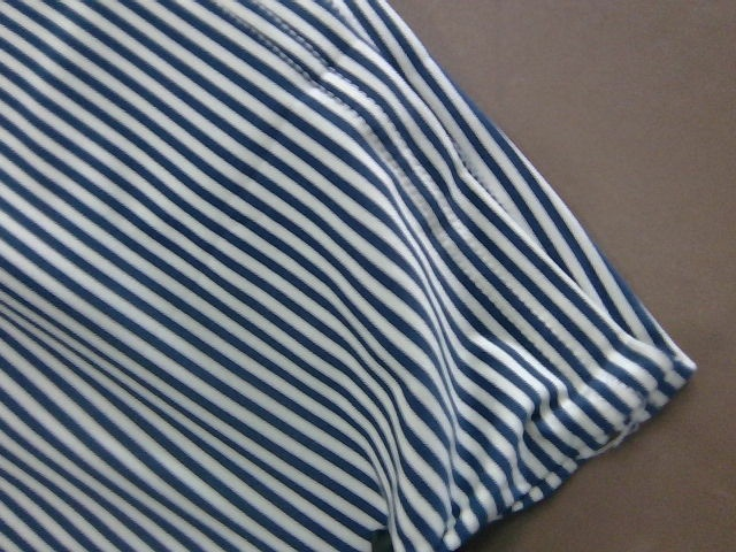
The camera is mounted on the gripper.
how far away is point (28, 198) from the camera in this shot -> Its depth is about 0.170 m.
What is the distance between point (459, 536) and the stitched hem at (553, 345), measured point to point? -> The distance is about 0.060 m.
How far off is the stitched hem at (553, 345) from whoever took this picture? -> The depth is 0.155 m.
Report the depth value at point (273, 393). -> The depth is 0.160 m.
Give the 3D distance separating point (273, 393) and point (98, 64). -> It comes to 0.119 m.
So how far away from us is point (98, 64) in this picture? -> Depth: 0.170 m.
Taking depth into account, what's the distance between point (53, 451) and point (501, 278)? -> Somewhere around 0.146 m.
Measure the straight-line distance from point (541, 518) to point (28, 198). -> I get 0.186 m.
